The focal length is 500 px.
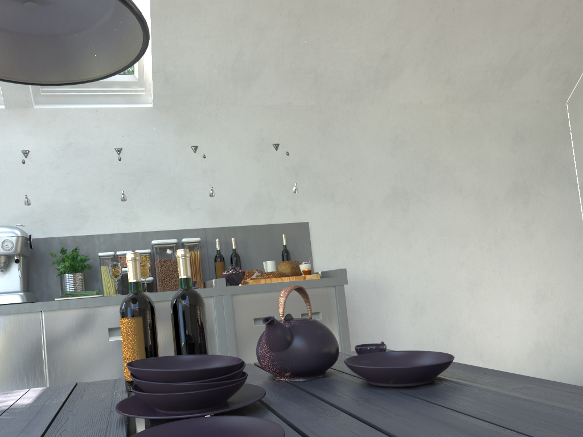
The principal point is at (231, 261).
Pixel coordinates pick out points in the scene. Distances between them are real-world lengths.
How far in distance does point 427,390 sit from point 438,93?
3.54m

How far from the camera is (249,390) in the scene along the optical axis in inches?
40.5

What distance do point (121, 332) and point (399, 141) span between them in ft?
10.7

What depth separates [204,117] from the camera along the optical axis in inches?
141

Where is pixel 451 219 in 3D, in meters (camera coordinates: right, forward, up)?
(1.73, 3.90, 0.33)

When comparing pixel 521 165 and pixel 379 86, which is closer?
pixel 379 86

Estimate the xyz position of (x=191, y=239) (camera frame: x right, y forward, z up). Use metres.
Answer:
(-0.26, 3.34, 0.14)

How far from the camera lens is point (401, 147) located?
386 cm

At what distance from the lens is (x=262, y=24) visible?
3274 mm

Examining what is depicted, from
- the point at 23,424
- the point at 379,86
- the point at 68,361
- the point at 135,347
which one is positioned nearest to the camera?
the point at 23,424

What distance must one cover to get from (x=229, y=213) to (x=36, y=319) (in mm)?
1497

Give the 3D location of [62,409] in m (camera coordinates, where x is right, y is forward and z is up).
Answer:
(-0.37, 1.08, -0.32)

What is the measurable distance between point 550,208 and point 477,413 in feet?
13.2

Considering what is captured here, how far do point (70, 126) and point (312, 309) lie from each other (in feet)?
6.64

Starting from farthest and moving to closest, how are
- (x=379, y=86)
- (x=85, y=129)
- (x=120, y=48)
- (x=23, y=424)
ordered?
1. (x=379, y=86)
2. (x=85, y=129)
3. (x=120, y=48)
4. (x=23, y=424)

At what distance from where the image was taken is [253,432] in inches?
29.3

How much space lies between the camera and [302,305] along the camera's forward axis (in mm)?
3036

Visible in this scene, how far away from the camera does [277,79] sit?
3553 mm

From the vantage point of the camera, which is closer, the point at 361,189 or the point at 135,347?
the point at 135,347

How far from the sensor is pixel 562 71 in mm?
3978

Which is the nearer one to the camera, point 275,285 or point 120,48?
point 120,48

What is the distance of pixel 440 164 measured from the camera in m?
3.91

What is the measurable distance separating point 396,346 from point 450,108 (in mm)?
1949
